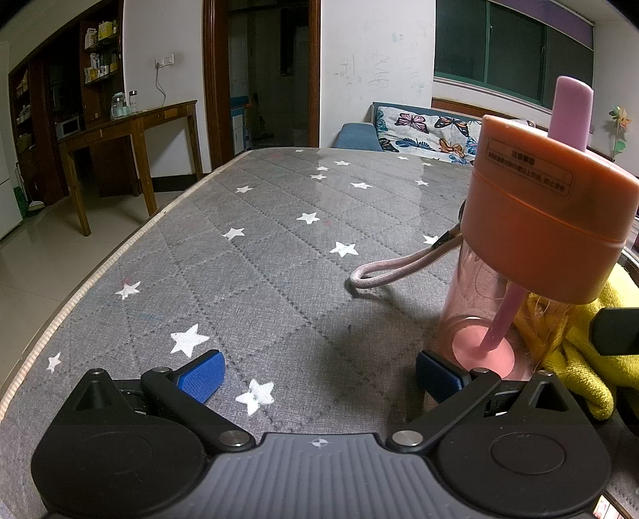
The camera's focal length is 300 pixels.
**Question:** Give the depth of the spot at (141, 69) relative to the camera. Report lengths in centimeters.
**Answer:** 174.3 cm, roughly.

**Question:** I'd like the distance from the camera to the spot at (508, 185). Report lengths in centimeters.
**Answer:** Its depth is about 8.8 cm.

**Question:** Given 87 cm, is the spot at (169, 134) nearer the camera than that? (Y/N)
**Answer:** N

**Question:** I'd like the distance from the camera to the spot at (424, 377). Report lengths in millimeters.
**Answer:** 124 mm.

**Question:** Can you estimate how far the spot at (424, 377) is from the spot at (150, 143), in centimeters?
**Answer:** 290.2 cm

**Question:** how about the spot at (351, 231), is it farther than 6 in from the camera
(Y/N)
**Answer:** Y

